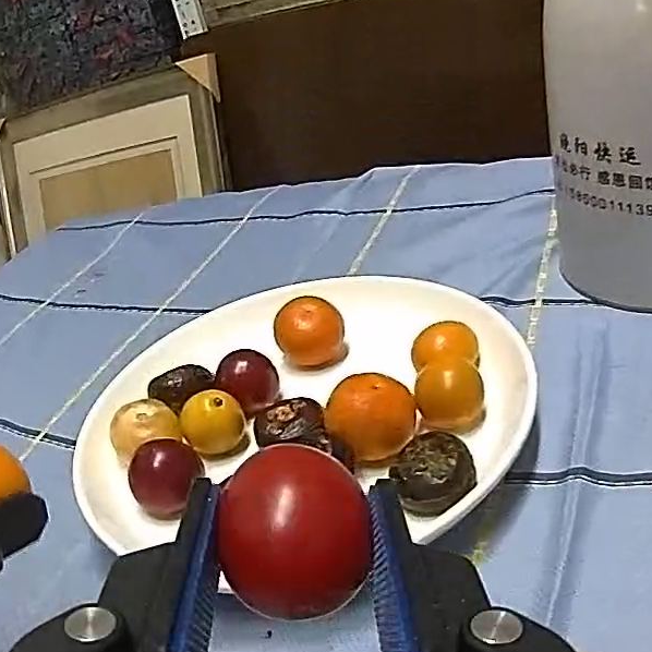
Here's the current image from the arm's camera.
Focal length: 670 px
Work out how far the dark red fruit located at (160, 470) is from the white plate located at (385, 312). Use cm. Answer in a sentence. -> In the real scene, the dark red fruit located at (160, 470) and the white plate located at (385, 312) are separated by 18.9cm, point to point.
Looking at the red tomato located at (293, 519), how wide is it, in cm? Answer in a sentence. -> For the red tomato located at (293, 519), the width is 2.6cm.
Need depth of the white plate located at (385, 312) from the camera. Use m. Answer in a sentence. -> In this image, the depth of the white plate located at (385, 312) is roughly 0.440m.
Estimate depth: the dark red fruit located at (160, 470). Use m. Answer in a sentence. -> Measured from the camera, the dark red fruit located at (160, 470) is 0.327m away.
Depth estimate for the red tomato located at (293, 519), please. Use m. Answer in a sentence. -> The red tomato located at (293, 519) appears at a camera distance of 0.107m.
